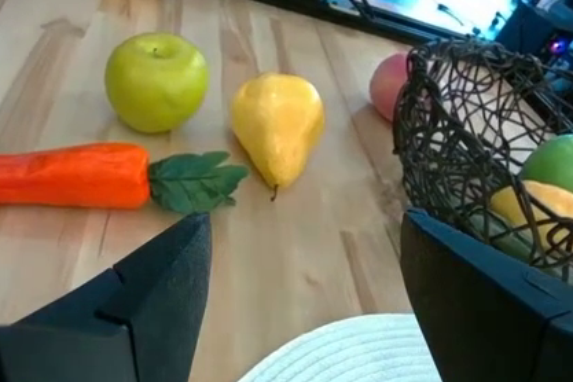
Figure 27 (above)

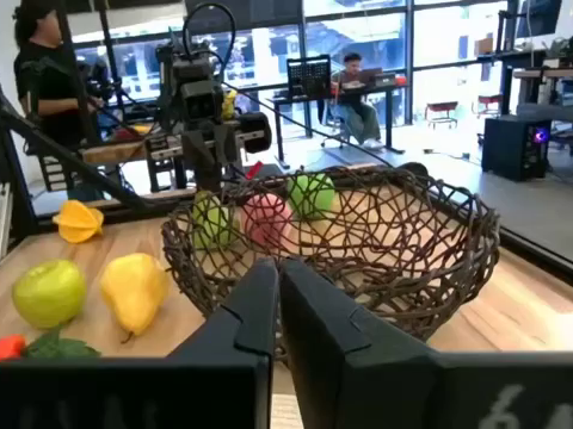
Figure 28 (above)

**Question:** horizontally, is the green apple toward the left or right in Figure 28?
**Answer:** left

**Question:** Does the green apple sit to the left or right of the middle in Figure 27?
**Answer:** left

